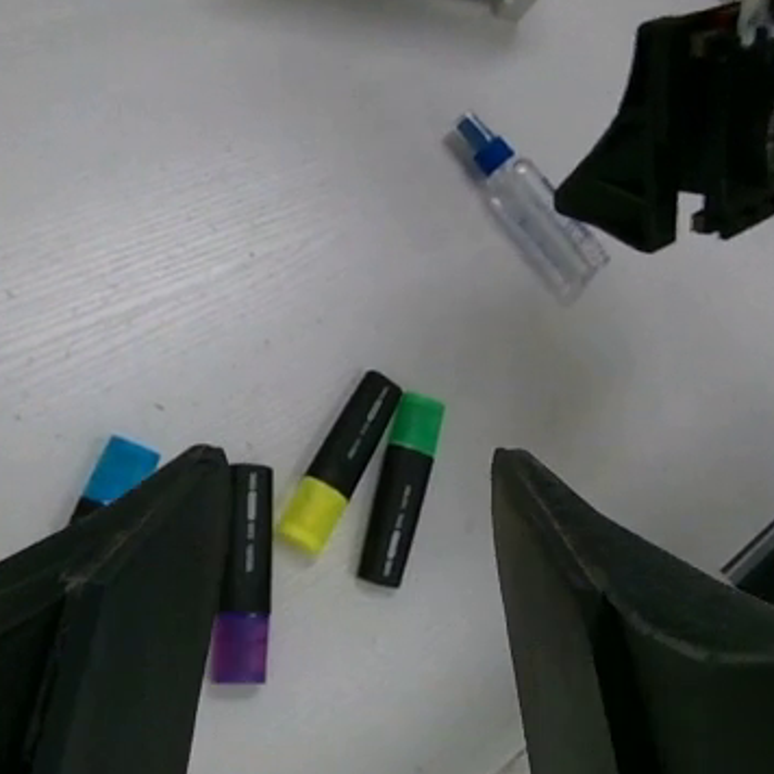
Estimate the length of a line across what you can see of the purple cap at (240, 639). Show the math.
Physical size ≈ 3.1 cm
Edges: (240, 614), (240, 683)
Size in the image = 683 - 614 = 69 px
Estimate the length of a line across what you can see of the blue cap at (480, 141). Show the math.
Physical size ≈ 4.0 cm
Edges: (461, 118), (501, 166)
Size in the image = √((501 - 461)² + (166 - 118)²) = 62 px
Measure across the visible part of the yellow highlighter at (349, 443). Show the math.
Physical size ≈ 10.3 cm
Edges: (296, 546), (385, 377)
Size in the image = √((385 - 296)² + (546 - 377)²) = 191 px
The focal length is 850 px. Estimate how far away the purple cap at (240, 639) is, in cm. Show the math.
Depth = focal length × physical size / size in the image = 850 × 3.1 / 69 = 38.2 cm
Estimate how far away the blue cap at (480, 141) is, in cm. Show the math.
Depth = focal length × physical size / size in the image = 850 × 4.0 / 62 = 54.8 cm
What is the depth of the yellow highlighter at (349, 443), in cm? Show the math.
Depth = focal length × physical size / size in the image = 850 × 10.3 / 191 = 45.8 cm
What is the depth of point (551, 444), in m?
0.514
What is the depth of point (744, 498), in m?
0.566
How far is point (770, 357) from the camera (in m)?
0.612
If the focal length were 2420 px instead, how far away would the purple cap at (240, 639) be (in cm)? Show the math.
Depth = focal length × physical size / size in the image = 2420 × 3.1 / 69 = 108.7 cm
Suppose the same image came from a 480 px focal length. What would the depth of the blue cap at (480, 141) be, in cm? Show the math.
Depth = focal length × physical size / size in the image = 480 × 4.0 / 62 = 31.0 cm
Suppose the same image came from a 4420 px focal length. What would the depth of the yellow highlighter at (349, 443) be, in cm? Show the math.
Depth = focal length × physical size / size in the image = 4420 × 10.3 / 191 = 238.4 cm
